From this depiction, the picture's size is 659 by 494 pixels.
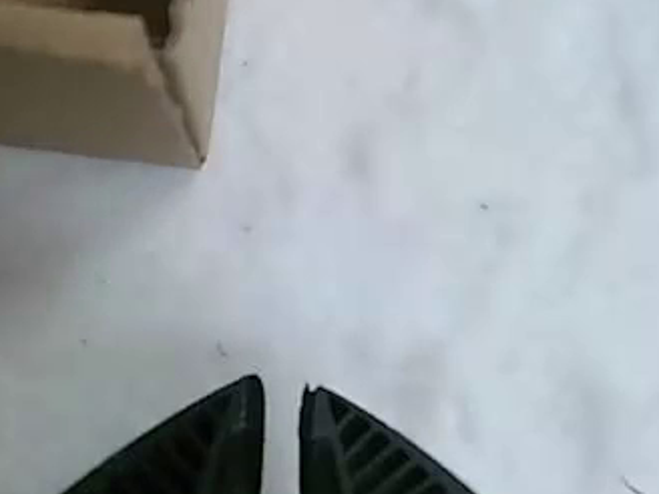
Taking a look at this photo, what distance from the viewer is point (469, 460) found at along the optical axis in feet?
0.530

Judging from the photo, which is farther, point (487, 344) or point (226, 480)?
point (487, 344)

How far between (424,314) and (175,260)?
0.151ft

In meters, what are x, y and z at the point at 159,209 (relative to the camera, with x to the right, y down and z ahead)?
(-0.031, -0.007, 0.164)

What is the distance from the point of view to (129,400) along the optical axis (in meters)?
0.158

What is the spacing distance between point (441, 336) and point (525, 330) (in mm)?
15

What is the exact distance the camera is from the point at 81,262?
16.1 cm

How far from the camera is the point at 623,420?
0.542 ft

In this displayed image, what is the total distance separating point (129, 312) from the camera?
0.527ft

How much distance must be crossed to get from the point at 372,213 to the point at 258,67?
0.035 meters

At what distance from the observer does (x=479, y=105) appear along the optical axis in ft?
0.558

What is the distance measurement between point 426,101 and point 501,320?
0.042 meters

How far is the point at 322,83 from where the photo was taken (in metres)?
0.170

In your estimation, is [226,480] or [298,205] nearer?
[226,480]

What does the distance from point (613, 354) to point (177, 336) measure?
0.258ft

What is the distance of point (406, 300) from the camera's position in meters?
0.165

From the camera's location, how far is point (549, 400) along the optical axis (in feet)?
0.540

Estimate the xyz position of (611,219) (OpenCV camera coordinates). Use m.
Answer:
(0.051, -0.005, 0.170)

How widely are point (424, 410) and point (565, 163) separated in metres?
0.052

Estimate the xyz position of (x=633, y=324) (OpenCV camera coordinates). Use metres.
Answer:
(0.055, 0.014, 0.168)
